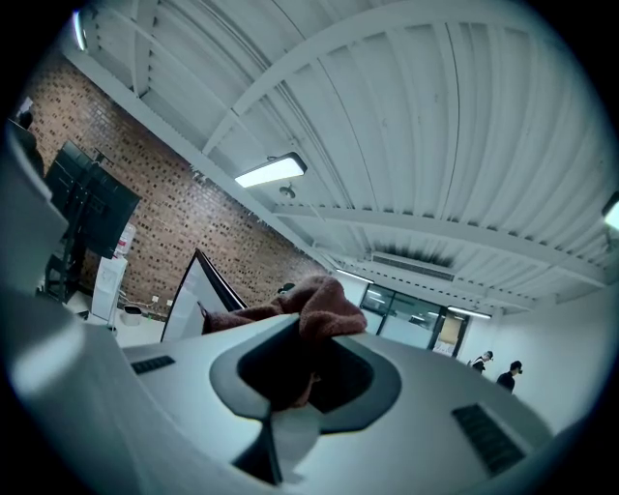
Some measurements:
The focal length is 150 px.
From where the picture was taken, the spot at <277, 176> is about one hundred twenty-two centimetres away.
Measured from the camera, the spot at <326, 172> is one hundred fifty-one centimetres away.
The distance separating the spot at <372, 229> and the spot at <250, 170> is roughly one hundred eighty-nine centimetres.
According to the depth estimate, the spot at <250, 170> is one hundred thirty-six centimetres from the camera.
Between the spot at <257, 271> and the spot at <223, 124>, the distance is two hundred sixty centimetres.
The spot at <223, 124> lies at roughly one hundred twenty centimetres from the camera.
